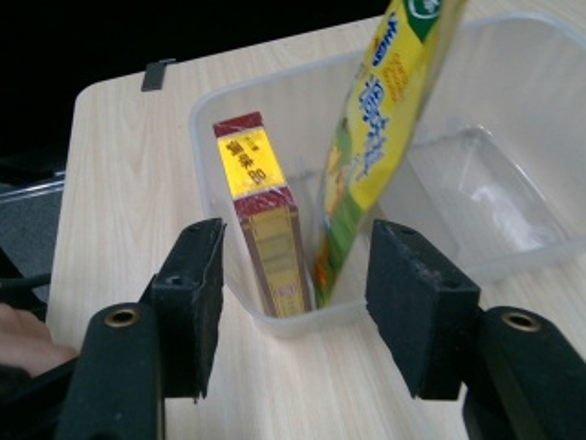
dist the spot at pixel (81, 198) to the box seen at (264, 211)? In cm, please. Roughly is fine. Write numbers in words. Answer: Twenty-five centimetres.
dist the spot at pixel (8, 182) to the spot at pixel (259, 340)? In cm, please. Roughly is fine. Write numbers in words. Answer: One hundred twenty-nine centimetres.
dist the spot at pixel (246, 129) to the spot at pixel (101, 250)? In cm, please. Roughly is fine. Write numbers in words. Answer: Nineteen centimetres.
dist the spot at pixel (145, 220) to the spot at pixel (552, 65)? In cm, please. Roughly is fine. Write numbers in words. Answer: Thirty centimetres.
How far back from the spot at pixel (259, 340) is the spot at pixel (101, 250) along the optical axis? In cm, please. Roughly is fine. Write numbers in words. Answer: Five centimetres.
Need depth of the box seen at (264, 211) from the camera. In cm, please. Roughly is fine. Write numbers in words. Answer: Fifteen centimetres.
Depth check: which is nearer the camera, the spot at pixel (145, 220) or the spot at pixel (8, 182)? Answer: The spot at pixel (145, 220).
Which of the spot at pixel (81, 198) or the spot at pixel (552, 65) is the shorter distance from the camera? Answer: The spot at pixel (552, 65).
